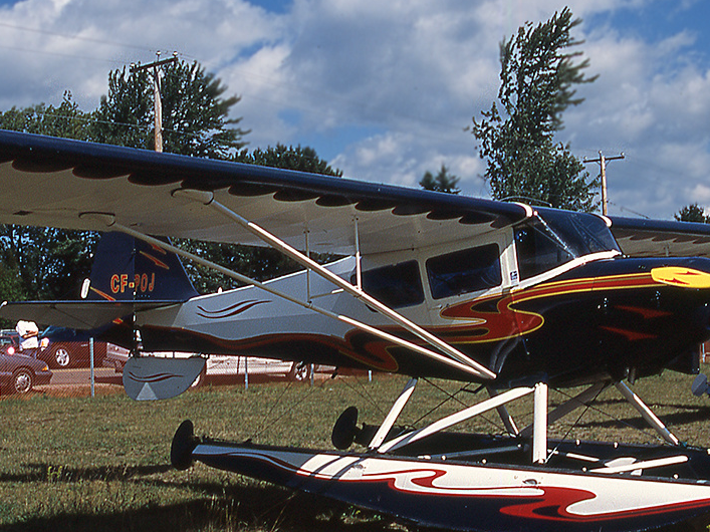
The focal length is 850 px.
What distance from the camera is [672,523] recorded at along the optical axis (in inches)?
223

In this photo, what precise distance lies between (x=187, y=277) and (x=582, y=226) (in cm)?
519

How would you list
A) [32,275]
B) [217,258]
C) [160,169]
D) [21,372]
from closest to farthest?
[160,169]
[21,372]
[217,258]
[32,275]

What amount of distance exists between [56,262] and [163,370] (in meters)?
40.3

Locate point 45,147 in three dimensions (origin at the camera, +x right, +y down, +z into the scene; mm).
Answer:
(-1955, -752, 5349)

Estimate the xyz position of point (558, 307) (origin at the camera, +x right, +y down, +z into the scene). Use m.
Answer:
(1.71, 0.35, 7.25)

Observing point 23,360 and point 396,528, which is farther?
point 23,360

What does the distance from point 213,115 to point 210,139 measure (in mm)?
1141

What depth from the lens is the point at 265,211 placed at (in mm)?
7239

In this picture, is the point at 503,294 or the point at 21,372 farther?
the point at 21,372

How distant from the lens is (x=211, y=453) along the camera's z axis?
8395mm

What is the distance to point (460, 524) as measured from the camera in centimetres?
652

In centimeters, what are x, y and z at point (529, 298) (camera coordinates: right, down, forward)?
(151, 29, 743)

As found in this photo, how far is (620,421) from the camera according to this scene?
9.02m

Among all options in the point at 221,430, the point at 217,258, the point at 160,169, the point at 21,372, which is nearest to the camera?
the point at 160,169

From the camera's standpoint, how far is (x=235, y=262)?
128ft

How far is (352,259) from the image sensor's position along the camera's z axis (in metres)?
8.73

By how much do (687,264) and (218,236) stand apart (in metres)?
4.09

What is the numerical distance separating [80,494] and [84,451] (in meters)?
3.64

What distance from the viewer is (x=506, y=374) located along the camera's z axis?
7753 mm

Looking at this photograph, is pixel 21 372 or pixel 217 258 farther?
pixel 217 258

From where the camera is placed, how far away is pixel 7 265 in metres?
47.8

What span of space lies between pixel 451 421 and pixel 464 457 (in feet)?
3.92
